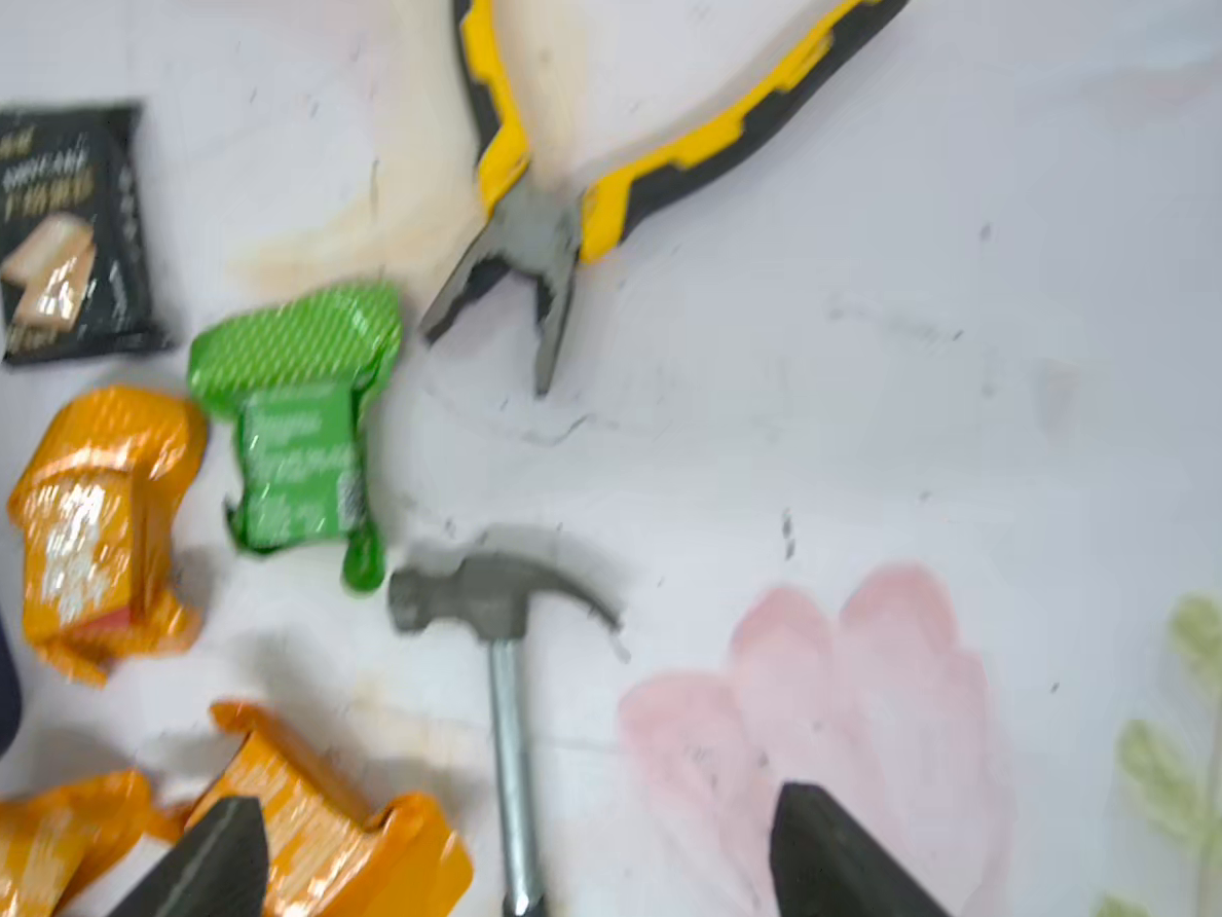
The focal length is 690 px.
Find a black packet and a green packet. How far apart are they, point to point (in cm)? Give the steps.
Black packet: pixel (51, 150), depth: about 21.7 cm
Green packet: pixel (285, 368), depth: about 21.3 cm
Gap in the image plane: about 9.8 cm
Depth gap = 21.7 - 21.3 = 0.4 cm
Total distance = sqrt(gap in the image plane^2 + depth gap^2) = sqrt(9.8^2 + 0.4^2) = 9.8 cm
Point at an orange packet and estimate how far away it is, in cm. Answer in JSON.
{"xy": [93, 506], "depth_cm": 20.0}
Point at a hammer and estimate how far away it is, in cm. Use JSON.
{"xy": [483, 595], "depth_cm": 19.2}
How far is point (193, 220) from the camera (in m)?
0.227
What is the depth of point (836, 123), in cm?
21.4
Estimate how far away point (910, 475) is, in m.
0.202
